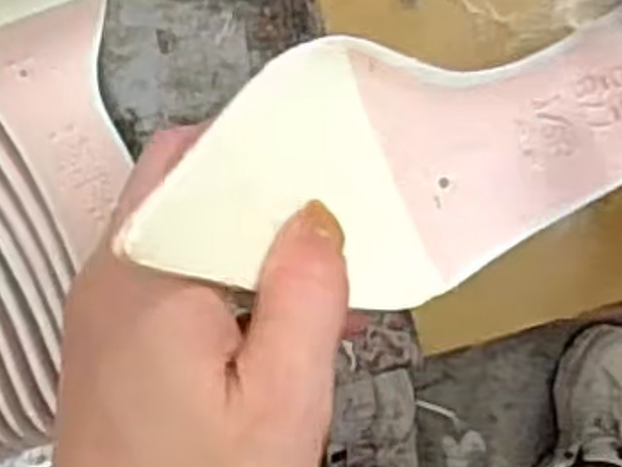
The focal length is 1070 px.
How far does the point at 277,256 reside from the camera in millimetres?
241

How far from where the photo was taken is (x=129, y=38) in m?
0.454

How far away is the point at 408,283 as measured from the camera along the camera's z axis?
29.4cm

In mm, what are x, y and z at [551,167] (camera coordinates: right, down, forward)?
(72, -20, 327)

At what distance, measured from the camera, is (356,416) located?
3.676ft

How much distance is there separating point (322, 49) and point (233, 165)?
59 millimetres

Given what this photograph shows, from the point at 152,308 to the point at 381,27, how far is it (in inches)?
7.50

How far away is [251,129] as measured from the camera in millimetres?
252

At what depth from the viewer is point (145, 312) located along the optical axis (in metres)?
0.219

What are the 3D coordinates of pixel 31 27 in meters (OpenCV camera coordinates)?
(-0.115, -0.084, 0.429)

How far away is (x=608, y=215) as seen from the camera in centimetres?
38.7

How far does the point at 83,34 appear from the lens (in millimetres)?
446

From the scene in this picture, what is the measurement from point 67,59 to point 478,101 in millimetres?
195

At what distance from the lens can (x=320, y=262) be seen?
239mm

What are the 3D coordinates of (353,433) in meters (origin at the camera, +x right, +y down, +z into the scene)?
(0.042, 0.207, 1.118)
